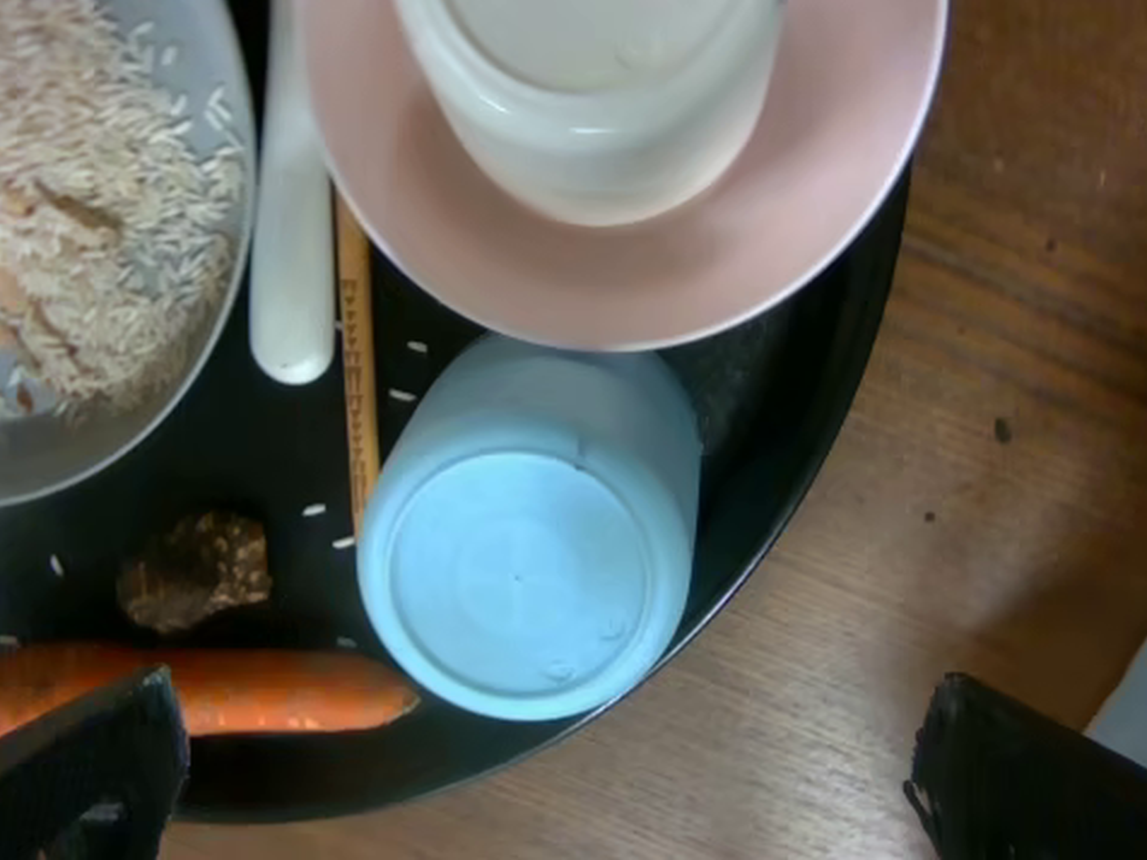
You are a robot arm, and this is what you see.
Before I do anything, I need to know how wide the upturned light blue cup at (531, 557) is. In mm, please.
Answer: 59
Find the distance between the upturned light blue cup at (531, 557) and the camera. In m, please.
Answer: 0.137
